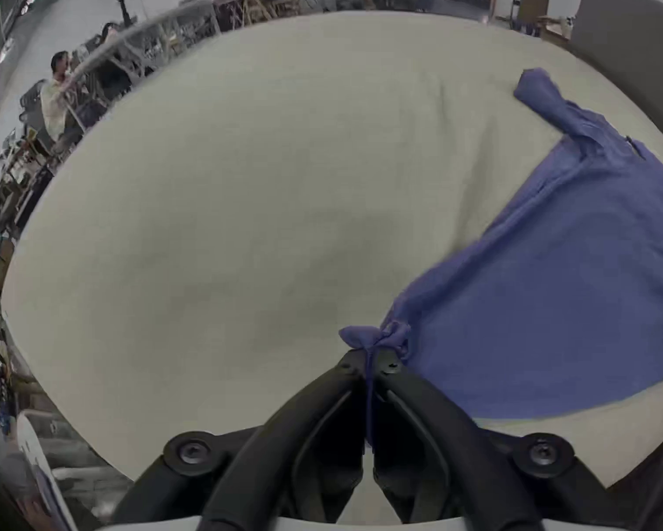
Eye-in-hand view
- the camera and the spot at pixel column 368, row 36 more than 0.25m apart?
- yes
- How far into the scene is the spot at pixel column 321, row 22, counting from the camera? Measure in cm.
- 57.4cm
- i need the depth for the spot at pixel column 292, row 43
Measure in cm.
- 45.6cm
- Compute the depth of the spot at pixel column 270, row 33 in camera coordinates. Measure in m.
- 0.564m
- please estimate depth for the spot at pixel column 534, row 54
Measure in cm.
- 38.8cm
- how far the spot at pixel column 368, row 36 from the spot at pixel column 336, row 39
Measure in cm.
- 8.0cm
